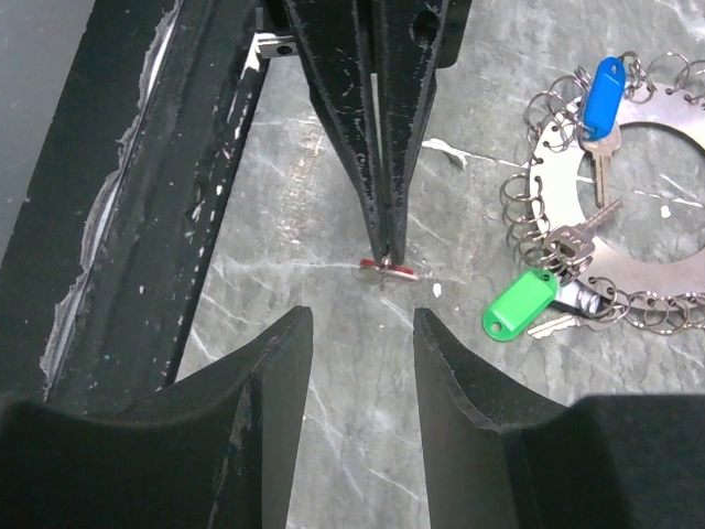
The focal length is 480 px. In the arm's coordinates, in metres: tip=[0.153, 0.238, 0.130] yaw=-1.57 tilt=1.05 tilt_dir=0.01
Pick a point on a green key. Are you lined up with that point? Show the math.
Green key: pixel (519, 303)
Going straight down, the gripper lands at: (373, 334)
Error right in the image: about 0.082 m
Error up in the image: about 0.016 m
Image right, in the arm's axes = (cos(yaw), sin(yaw)) = (cos(-1.57), sin(-1.57)) = (0.001, -1.000)
Image up, in the arm's axes = (-sin(yaw), cos(yaw)) = (1.000, 0.001)
Move = error right * image right + error up * image up = 0.082 * (0.001, -1.000) + 0.016 * (1.000, 0.001) = (0.016, -0.082) m
Target = tip + move = (0.153, 0.238) + (0.016, -0.082) = (0.169, 0.156) m
Length of the move = sqrt(0.016^2 + (-0.082)^2) = 0.084 m
Lined up (within 0.02 m)? 0.084 >= 0.02, so no
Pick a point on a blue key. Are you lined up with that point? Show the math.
Blue key: pixel (599, 94)
Going straight down, the gripper lands at: (373, 334)
Error right in the image: about 0.130 m
Error up in the image: about 0.134 m
Image right, in the arm's axes = (cos(yaw), sin(yaw)) = (cos(-1.57), sin(-1.57)) = (0.001, -1.000)
Image up, in the arm's axes = (-sin(yaw), cos(yaw)) = (1.000, 0.001)
Move = error right * image right + error up * image up = 0.130 * (0.001, -1.000) + 0.134 * (1.000, 0.001) = (0.134, -0.130) m
Target = tip + move = (0.153, 0.238) + (0.134, -0.130) = (0.287, 0.108) m
Length of the move = sqrt(0.134^2 + (-0.130)^2) = 0.187 m
Lined up (within 0.02 m)? 0.187 >= 0.02, so no
